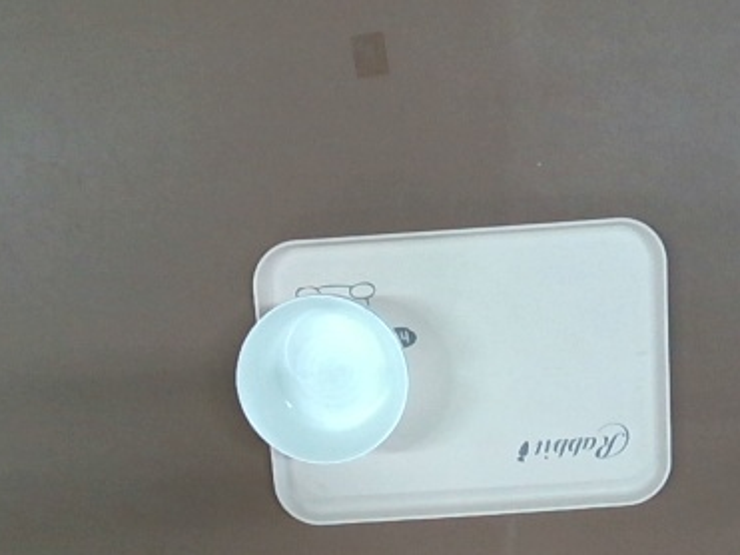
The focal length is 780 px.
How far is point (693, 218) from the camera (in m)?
0.569
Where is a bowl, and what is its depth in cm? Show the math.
Pixel: (324, 378)
Edge pixels: (236, 379), (407, 379)
Size in the image = 407 − 236 = 171 px
True size ≈ 12.0 cm
Distance = focal length × true size / size in the image = 780 × 12.0 / 171 = 54.7 cm
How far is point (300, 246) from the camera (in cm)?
57.3
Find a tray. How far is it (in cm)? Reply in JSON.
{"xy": [547, 338], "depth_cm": 58.3}
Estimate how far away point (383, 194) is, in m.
0.568
